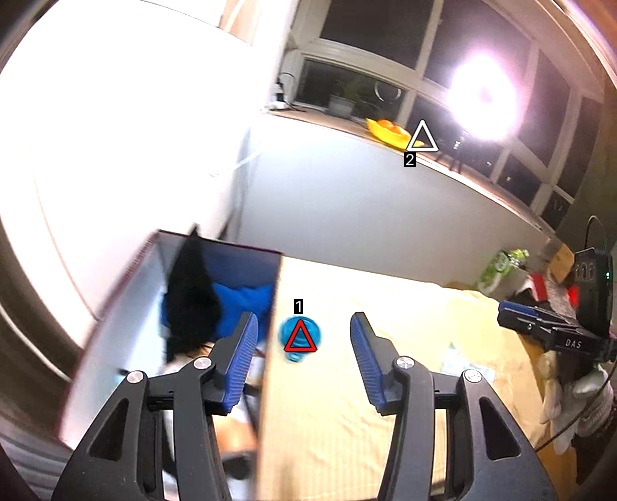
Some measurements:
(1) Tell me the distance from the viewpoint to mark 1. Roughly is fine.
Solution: 313 millimetres
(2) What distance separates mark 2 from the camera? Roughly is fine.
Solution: 1209 millimetres
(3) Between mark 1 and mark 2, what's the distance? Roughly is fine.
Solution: 1437 millimetres
